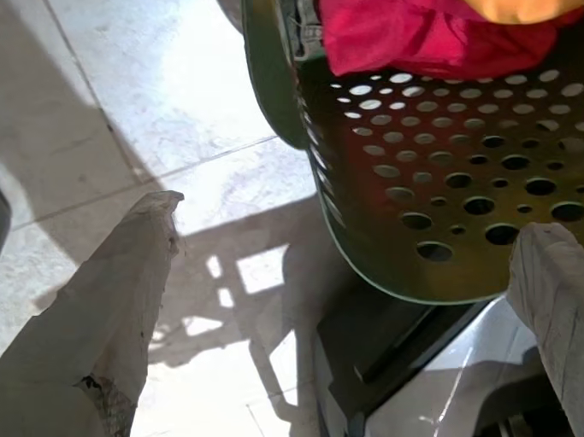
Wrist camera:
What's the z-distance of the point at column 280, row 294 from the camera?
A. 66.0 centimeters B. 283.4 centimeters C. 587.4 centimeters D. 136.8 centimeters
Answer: A.
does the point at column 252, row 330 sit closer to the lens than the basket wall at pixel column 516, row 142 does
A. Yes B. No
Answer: B.
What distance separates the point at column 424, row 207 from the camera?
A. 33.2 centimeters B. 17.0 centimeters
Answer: A.
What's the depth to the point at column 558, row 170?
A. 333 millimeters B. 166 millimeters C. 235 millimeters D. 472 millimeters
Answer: A.
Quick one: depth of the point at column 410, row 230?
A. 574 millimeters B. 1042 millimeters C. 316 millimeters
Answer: C.
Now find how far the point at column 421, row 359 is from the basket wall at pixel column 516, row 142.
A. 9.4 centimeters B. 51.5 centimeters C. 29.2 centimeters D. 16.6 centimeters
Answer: D.
